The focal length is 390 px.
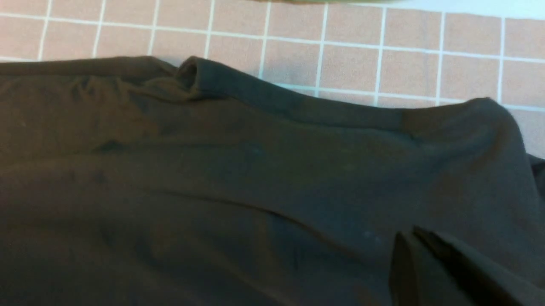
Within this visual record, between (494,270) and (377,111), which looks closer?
(494,270)

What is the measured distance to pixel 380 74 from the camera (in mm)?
301

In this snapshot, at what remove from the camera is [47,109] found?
30.2cm

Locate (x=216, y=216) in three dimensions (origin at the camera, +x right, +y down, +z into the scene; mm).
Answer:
(-40, 43, 278)

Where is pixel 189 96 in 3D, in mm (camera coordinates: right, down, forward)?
(-62, -46, 290)

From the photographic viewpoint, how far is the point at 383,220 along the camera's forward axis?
27.1 centimetres

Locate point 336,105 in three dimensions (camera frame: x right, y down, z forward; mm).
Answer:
(48, -39, 291)

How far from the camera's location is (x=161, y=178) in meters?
0.28

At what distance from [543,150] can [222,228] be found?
244 mm

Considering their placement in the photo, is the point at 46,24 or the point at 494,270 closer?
the point at 494,270

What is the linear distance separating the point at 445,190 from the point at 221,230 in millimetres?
162

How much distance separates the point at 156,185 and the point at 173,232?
0.04 metres

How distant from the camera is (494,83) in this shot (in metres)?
0.29

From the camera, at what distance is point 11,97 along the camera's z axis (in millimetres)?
307

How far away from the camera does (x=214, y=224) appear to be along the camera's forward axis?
27.8cm

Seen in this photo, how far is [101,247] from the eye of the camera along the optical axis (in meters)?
0.28

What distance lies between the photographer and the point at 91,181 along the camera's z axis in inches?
11.27

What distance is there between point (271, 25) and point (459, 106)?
0.16m

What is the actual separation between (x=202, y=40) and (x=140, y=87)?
6.2 centimetres

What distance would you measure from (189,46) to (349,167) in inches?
6.26
